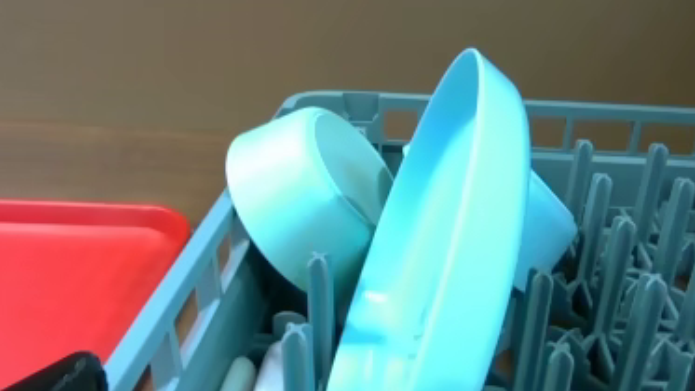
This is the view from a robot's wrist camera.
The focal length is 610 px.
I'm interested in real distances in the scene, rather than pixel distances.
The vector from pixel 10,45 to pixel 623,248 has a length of 25.1 inches.
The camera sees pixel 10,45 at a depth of 26.0 inches.
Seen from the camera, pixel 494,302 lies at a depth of 5.6 inches.
